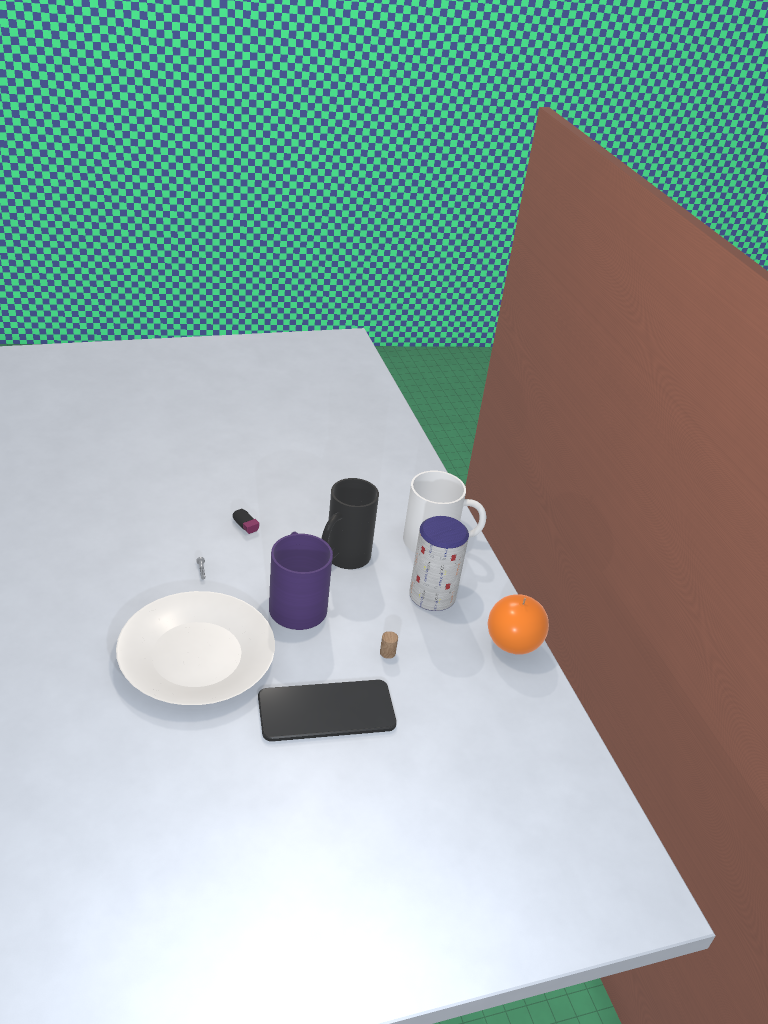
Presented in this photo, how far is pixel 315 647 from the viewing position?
1266mm

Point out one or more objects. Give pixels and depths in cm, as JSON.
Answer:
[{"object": "phone", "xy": [325, 710], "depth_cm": 117.5}, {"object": "mug", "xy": [351, 522], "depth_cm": 133.9}]

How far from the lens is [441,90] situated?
328.1 centimetres

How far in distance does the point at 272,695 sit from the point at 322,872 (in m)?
0.238

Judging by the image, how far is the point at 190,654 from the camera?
48.37 inches

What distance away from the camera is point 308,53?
10.285ft

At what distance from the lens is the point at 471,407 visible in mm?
3566

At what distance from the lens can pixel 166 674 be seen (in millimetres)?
1199

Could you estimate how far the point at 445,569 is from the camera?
1.291 metres

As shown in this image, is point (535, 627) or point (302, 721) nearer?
point (302, 721)

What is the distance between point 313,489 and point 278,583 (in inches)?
12.15

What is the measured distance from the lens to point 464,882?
1.025 metres

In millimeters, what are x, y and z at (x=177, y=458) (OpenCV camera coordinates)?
(-330, -85, 1557)

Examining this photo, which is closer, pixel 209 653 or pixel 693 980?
pixel 209 653

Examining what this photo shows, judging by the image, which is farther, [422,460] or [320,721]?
[422,460]

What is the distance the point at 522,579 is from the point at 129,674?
1092 mm

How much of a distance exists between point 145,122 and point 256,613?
8.014 feet

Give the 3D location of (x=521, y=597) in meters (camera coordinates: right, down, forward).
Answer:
(0.180, 0.112, 1.276)
